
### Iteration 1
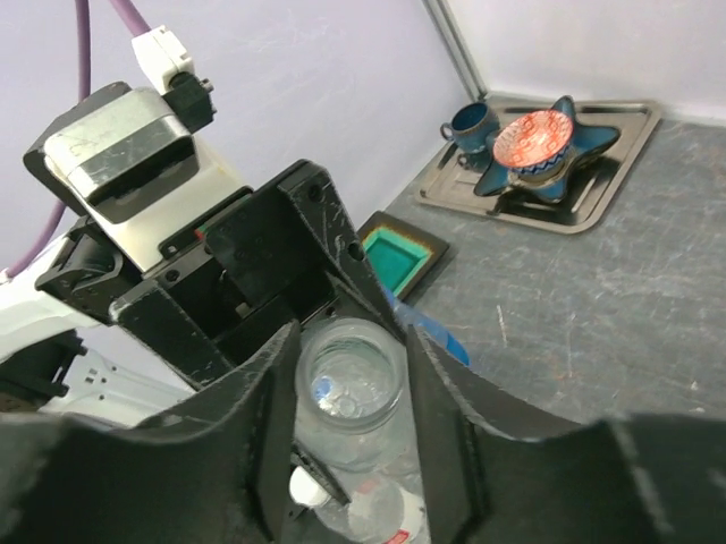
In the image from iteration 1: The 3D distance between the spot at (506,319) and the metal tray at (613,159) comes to 29.1 centimetres.
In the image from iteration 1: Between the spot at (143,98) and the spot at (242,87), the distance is 63.6 centimetres.

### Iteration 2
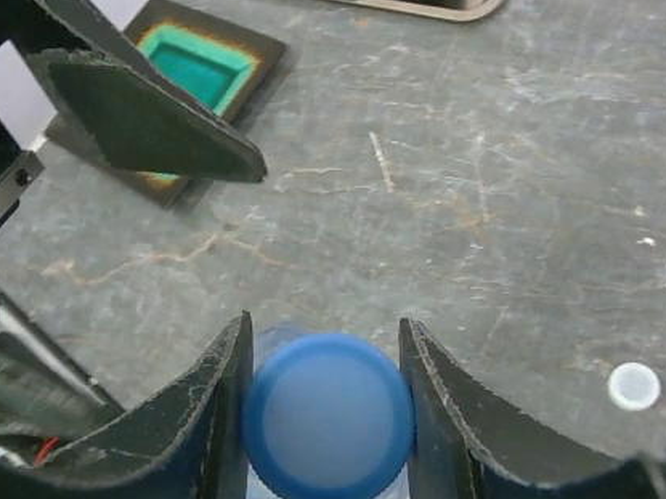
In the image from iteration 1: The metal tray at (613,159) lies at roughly 64.6 centimetres from the camera.

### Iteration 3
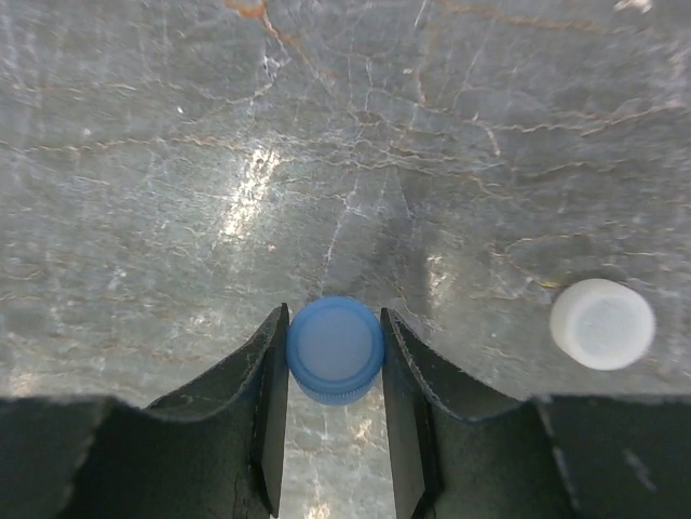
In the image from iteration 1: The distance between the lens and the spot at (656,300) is 50.7 centimetres.
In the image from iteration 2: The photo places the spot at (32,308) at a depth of 62.9 centimetres.
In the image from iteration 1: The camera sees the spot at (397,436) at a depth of 18.1 centimetres.
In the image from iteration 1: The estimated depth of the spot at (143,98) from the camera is 15.2 centimetres.
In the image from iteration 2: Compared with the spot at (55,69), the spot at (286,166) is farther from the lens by 40.1 centimetres.
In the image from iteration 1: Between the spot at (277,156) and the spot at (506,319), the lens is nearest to the spot at (506,319).
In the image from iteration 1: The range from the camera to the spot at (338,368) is 17.4 centimetres.
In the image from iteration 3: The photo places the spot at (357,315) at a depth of 13.3 centimetres.
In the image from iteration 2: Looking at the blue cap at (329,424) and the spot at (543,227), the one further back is the spot at (543,227).
